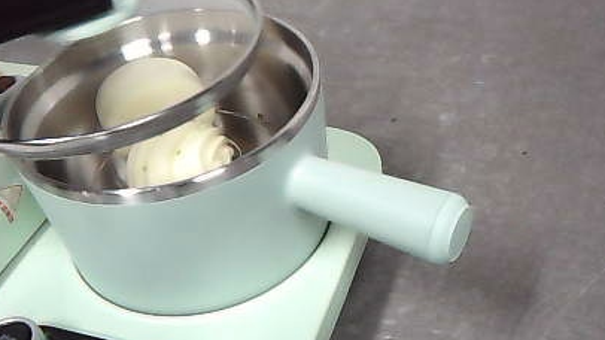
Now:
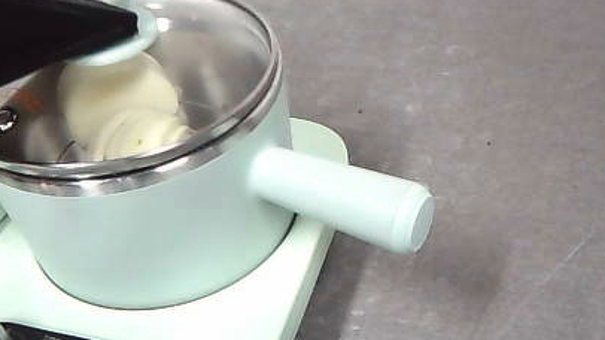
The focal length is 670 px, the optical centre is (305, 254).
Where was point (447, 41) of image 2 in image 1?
[482, 50]
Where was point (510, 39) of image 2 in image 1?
[546, 48]
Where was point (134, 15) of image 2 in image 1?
moved
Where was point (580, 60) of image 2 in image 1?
out of view
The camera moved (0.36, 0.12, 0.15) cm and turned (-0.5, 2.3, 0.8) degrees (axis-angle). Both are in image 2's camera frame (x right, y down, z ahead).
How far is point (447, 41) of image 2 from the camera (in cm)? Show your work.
Match in image 1: (482, 50)
Lens distortion: small
Corrected for the turn = (482, 50) rotated by (0.5, -2.3, -0.8) degrees = (451, 43)
Disparity in x = 451 - 447 = 4 px, too small to triangulate
Depth by eye ≈ 58.0 cm
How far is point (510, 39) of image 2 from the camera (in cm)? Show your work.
Match in image 1: (546, 48)
Lens distortion: small
Corrected for the turn = (546, 48) rotated by (0.5, -2.3, -0.8) degrees = (514, 41)
Disparity in x = 514 - 510 = 4 px, too small to triangulate
Depth by eye ≈ 57.1 cm
